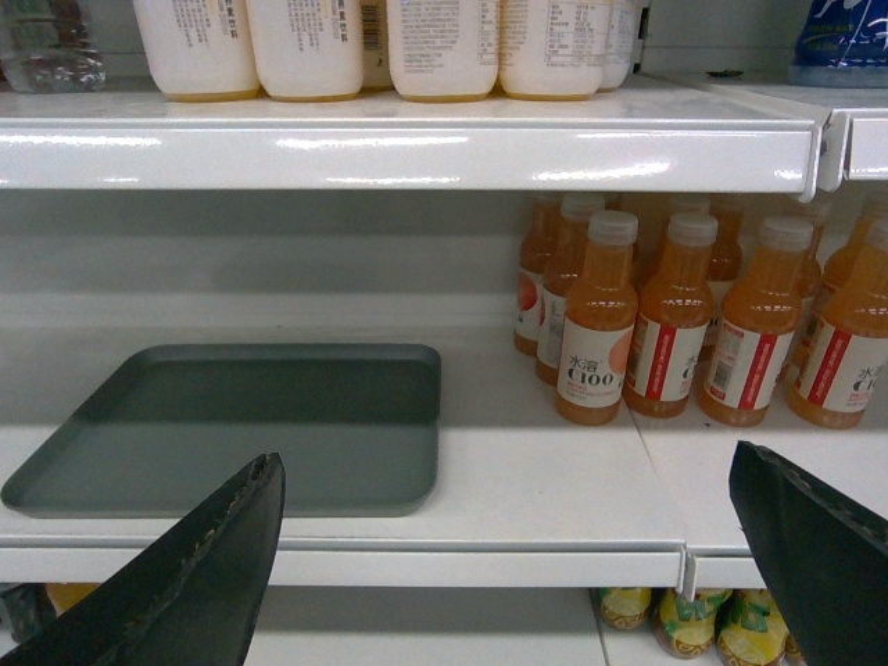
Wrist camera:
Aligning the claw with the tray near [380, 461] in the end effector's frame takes 76 millimeters left and 257 millimeters down.
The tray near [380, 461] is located 393 millimeters from the end effector's fingertips.
